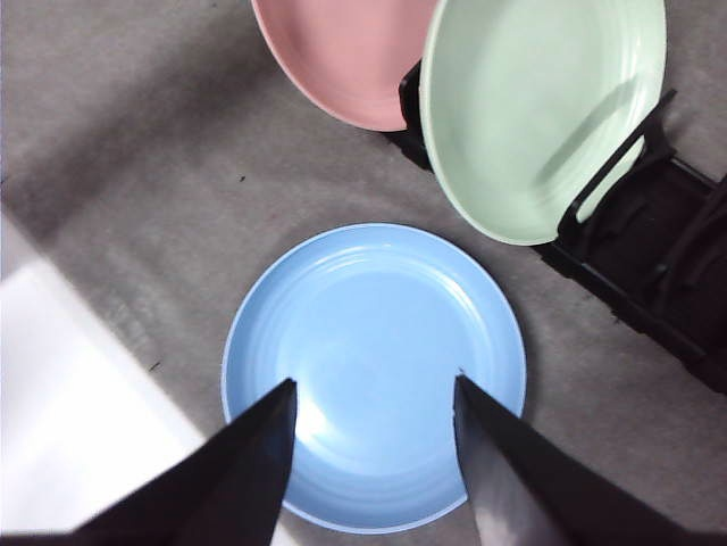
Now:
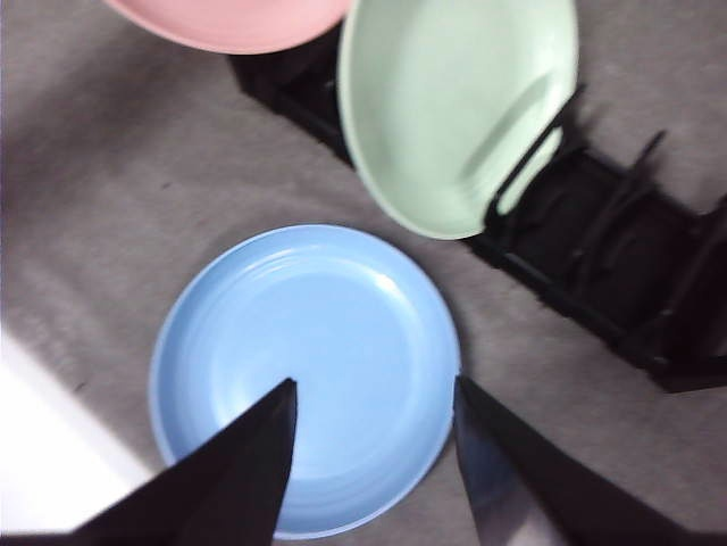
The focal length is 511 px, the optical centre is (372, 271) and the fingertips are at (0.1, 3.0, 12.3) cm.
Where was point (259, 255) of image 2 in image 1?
[328, 251]
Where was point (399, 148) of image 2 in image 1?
[474, 150]
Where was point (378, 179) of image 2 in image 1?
[451, 180]
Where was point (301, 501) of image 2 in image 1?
[358, 495]
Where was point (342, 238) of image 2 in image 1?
[409, 238]
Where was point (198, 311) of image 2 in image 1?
[267, 301]
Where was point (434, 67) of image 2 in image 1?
[515, 68]
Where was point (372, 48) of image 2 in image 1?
[453, 46]
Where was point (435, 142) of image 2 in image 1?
[511, 145]
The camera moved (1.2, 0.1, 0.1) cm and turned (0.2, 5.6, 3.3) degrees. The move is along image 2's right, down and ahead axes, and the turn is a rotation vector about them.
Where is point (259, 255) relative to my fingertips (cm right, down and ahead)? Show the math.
Same point in image 1: (328, 251)
Lens distortion: small
Corrected for the turn = (328, 251) rotated by (-0.2, -5.6, -3.3) degrees = (276, 257)
Parallax in x = 276 − 259 = 17 px
Pixels from centre = 276 − 372 = -96 px
Depth = (focal length × move right − pixels from centre × move ahead) / parallax = (511 × 1.2 − (-96) × 0.1) / 17 = (613.2 − (-9.6)) / 17 = 622.8 / 17 = 36.6 cm
Right of the camera = (x − centre x) × depth / focal length = (259 − 372) × 36.6 / 511 = -8.1 cm
Down from the camera = (y − centre y) × depth / focal length = (255 − 271) × 36.6 / 511 = -1.1 cm
From the fingertips = (right, down, depth) − fingertips = (-8.1, -1.1, 36.6) − (0.1, 3.0, 12.3) = (-8.2, -4.1, 24.3) cm
If I closed now, would that point be between the fingertips? no
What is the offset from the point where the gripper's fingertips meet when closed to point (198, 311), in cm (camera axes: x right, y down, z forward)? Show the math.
Same point in image 1: (267, 301)
Lens distortion: small
Corrected for the turn = (267, 301) rotated by (-0.2, -5.6, -3.3) degrees = (216, 311)
Parallax in x = 216 − 198 = 18 px
Pixels from centre = 216 − 372 = -156 px
Depth = (focal length × move right − pixels from centre × move ahead) / parallax = (511 × 1.2 − (-156) × 0.1) / 18 = (613.2 − (-15.6)) / 18 = 628.8 / 18 = 34.9 cm
Right of the camera = (x − centre x) × depth / focal length = (198 − 372) × 34.9 / 511 = -11.9 cm
Down from the camera = (y − centre y) × depth / focal length = (311 − 271) × 34.9 / 511 = 2.7 cm
From the fingertips = (right, down, depth) − fingertips = (-11.9, 2.7, 34.9) − (0.1, 3.0, 12.3) = (-12.0, -0.3, 22.6) cm
If I closed now, would that point be between the fingertips? no
